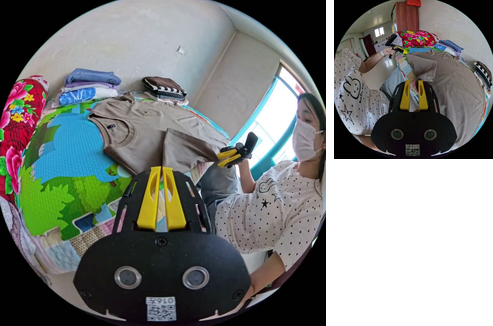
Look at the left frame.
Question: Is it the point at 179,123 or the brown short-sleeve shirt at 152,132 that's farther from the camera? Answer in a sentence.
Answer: Comparing how far the point at 179,123 and the brown short-sleeve shirt at 152,132 are from the camera, the farther is the point at 179,123.

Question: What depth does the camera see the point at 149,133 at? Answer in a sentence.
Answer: The range from the camera to the point at 149,133 is 333mm.

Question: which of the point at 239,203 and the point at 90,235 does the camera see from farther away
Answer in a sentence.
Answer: Between the point at 239,203 and the point at 90,235, the object deeper in the scene is the point at 239,203.

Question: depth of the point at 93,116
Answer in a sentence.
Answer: Along the camera's viewing axis, the point at 93,116 is 285mm out.

